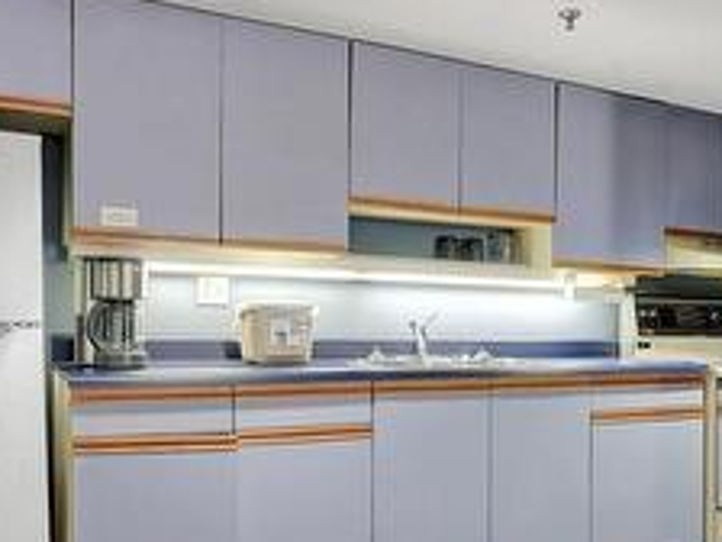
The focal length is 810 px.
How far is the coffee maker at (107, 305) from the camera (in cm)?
281.4
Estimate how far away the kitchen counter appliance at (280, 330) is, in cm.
303.5
